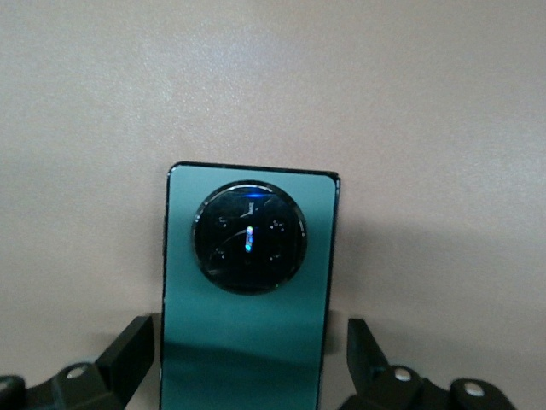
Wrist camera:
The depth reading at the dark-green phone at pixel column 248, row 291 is 13 centimeters.
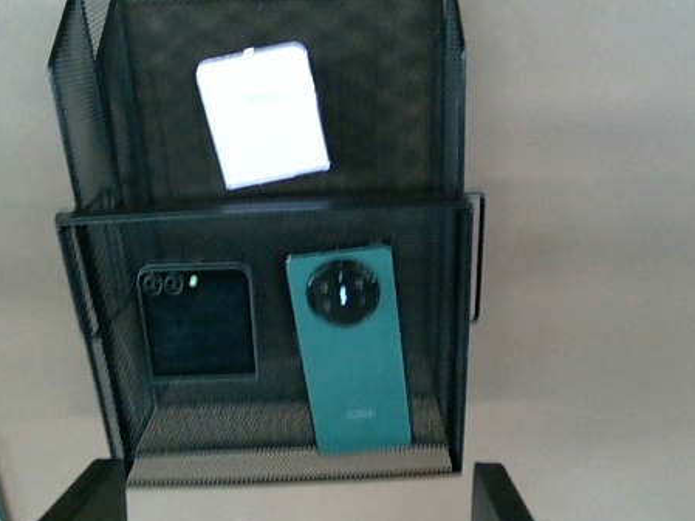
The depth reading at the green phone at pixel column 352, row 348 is 39 centimeters.
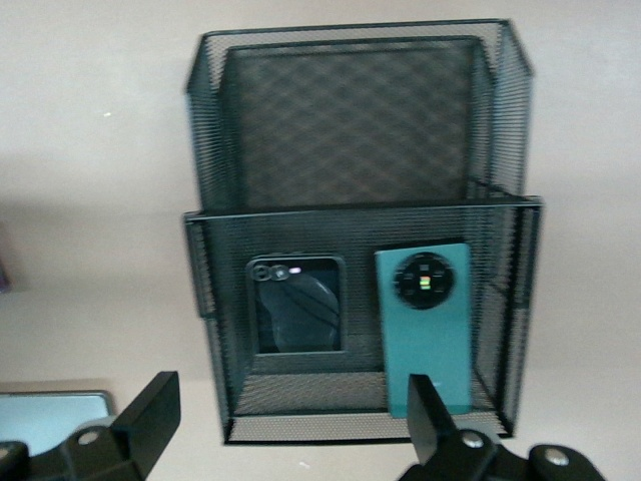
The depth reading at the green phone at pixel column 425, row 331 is 30 centimeters.
